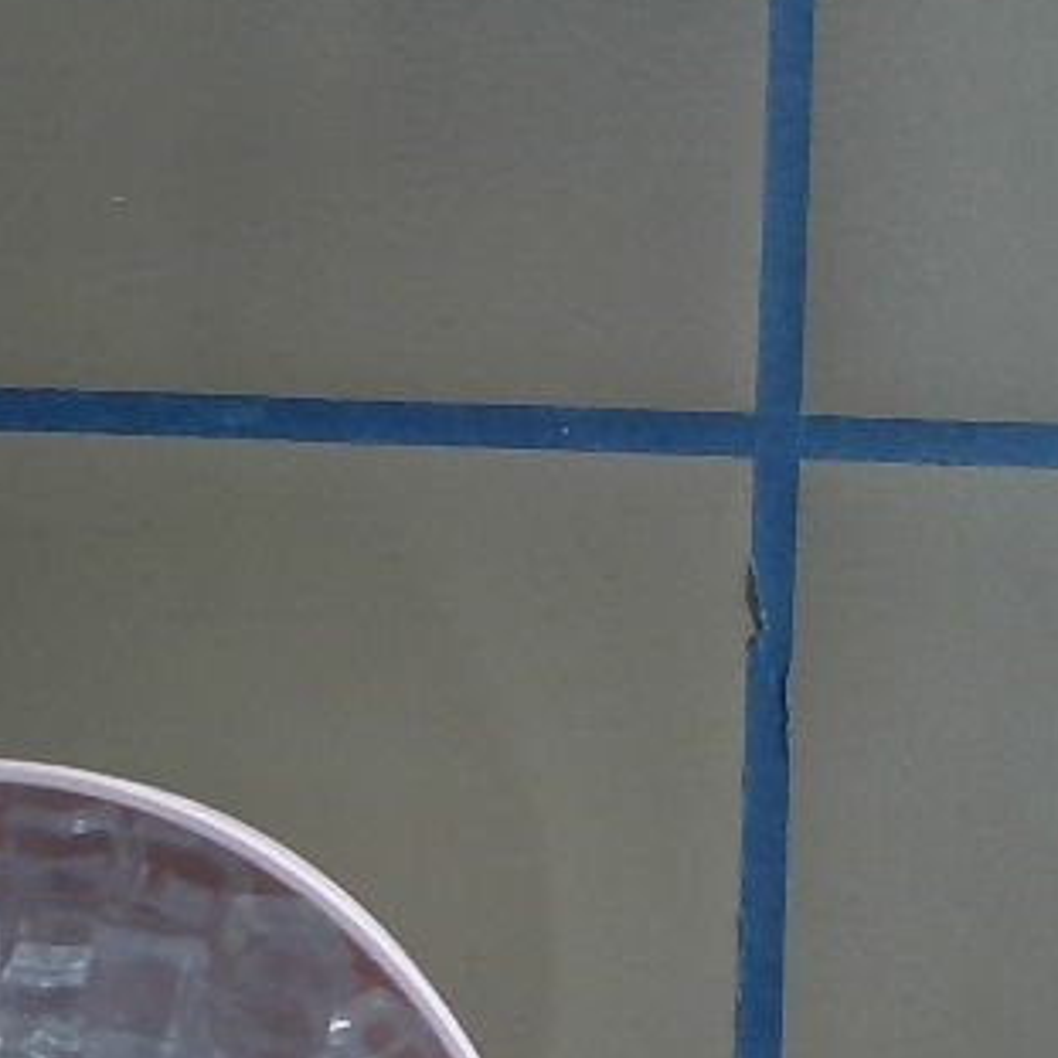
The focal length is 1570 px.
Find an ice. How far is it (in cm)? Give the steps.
Position in the image: (280, 961)
Opposite edges: (216, 991), (352, 991)
Size in the image = 352 - 216 = 136 px
True size ≈ 2.6 cm
Depth = focal length × true size / size in the image = 1570 × 2.6 / 136 = 30.0 cm
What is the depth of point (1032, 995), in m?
0.348
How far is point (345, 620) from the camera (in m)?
0.357
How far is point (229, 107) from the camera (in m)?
0.363
